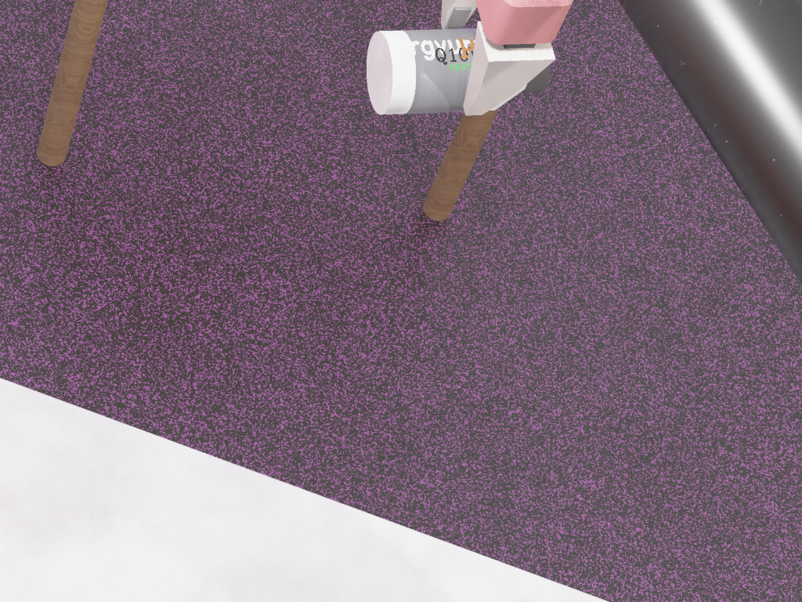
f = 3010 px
- Could you estimate how far the spot at pixel (722,526) is from the camera?
- Approximately 283 cm.
- What is the depth value of the bottle @ (425,70)?
- 185 cm, roughly.
- Which is nearer to the camera, would you say: the spot at pixel (315,67) or the spot at pixel (396,568)?
- The spot at pixel (396,568), I think.
